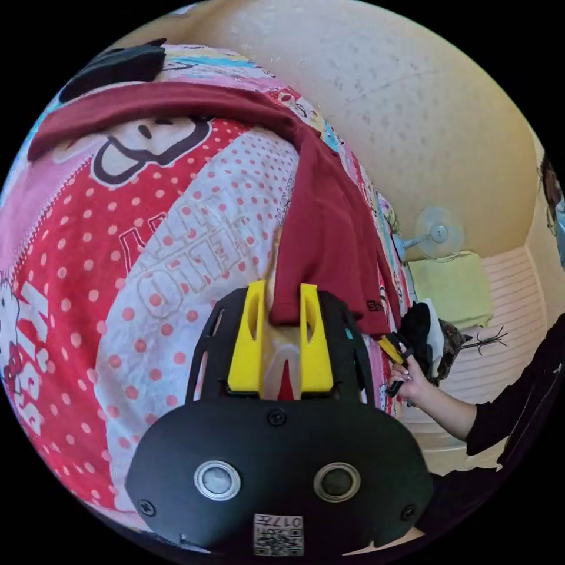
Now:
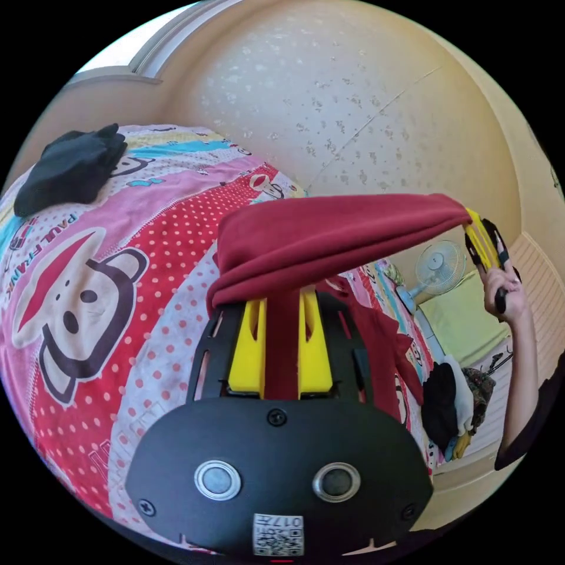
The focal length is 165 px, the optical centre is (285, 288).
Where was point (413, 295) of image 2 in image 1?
[406, 245]
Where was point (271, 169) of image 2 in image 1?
[294, 92]
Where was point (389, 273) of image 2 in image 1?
[389, 218]
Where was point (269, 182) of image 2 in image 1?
[294, 101]
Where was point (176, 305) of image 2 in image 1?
[239, 143]
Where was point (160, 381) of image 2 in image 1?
[226, 179]
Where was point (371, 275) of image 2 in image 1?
[372, 208]
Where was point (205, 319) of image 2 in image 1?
[259, 158]
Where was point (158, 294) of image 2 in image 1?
[225, 133]
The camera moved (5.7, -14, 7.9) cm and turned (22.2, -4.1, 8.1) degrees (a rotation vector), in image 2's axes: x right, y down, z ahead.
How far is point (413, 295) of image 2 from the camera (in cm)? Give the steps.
In image 1: (406, 245)
Lens distortion: too large to triangulate
Depth ~ 125.5 cm
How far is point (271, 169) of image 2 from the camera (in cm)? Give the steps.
In image 1: (294, 92)
Lens distortion: too large to triangulate
Depth ~ 96.4 cm
